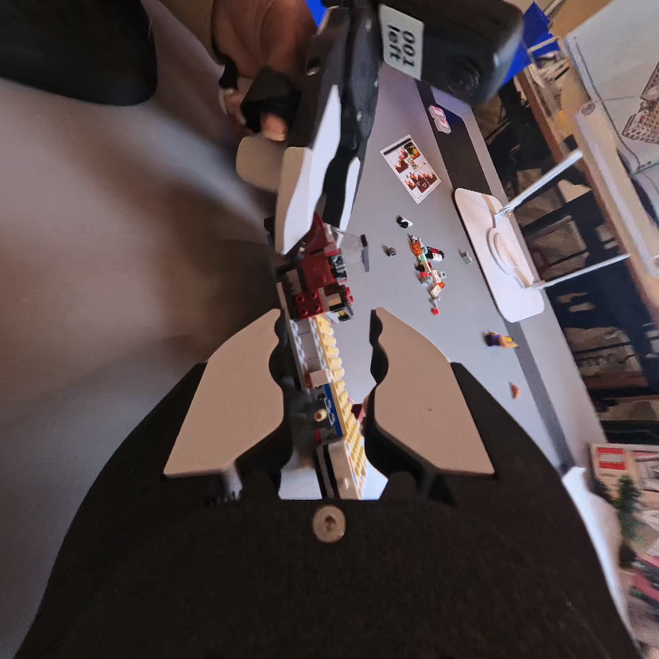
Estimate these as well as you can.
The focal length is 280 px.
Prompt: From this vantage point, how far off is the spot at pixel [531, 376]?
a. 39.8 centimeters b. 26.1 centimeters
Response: a. 39.8 centimeters

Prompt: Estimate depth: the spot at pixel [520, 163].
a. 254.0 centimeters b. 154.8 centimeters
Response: b. 154.8 centimeters

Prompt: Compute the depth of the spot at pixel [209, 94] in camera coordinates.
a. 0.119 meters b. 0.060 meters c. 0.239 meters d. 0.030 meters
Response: c. 0.239 meters

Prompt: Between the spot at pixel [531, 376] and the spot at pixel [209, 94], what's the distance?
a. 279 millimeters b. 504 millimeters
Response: b. 504 millimeters

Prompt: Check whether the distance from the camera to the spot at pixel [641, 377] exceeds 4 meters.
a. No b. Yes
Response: a. No

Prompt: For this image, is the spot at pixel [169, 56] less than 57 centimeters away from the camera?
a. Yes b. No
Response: a. Yes

